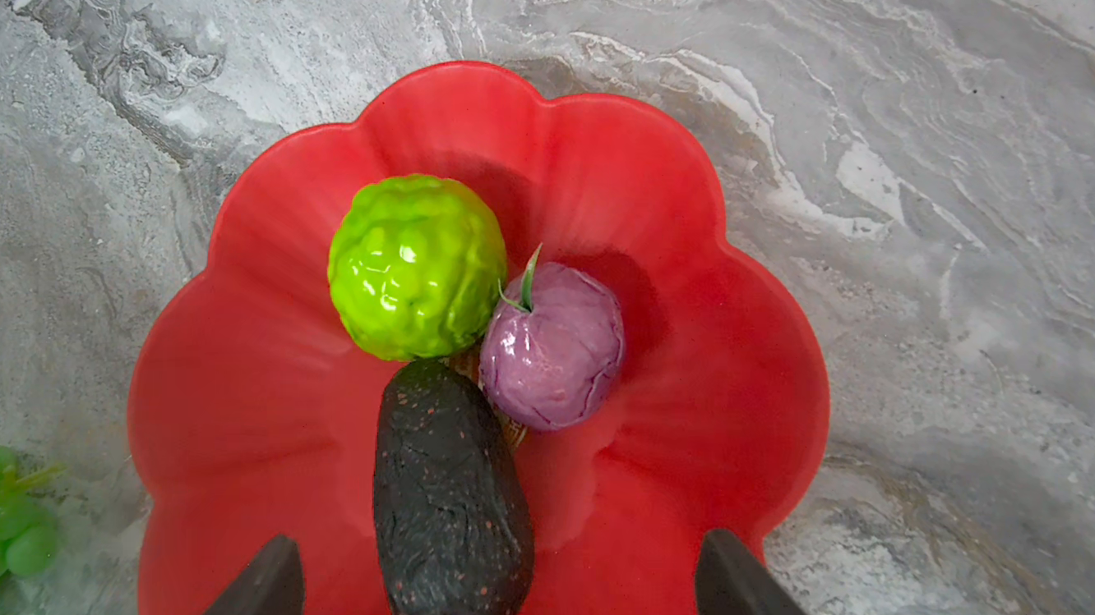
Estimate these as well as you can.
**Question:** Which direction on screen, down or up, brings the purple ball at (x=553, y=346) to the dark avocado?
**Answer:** down

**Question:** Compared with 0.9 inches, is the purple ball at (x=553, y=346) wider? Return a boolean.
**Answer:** True

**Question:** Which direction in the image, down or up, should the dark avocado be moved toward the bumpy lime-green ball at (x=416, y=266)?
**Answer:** up

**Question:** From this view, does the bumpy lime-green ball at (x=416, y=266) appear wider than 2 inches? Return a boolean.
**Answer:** True

